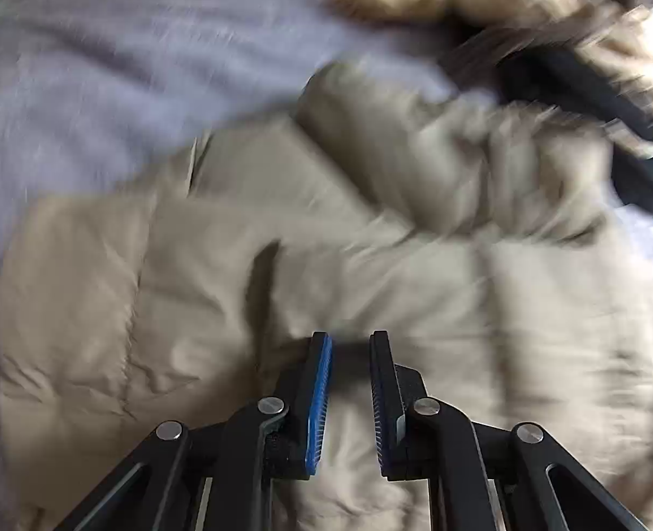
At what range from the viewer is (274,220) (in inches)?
6.36

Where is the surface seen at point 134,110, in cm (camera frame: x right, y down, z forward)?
(-16.1, -12.4, 21.9)

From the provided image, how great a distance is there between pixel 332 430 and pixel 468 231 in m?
0.135

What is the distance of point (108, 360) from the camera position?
0.120 metres

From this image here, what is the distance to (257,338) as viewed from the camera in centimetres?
13.5

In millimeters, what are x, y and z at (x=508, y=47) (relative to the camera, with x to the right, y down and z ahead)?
(196, -239, 267)

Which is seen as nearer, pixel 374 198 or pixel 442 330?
pixel 442 330

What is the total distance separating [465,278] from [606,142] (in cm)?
20.7

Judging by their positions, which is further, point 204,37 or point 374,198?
point 204,37

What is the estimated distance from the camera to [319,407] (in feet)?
0.267

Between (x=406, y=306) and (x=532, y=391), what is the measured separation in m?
0.079

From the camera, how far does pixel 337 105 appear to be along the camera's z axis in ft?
0.620

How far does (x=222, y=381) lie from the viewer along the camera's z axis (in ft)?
0.408

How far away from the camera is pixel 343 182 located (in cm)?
18.0

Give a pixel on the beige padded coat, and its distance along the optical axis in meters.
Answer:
(404, 276), 0.156 meters

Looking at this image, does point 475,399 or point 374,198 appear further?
point 374,198

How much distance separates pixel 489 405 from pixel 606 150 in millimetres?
241

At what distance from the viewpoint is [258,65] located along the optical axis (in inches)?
10.38
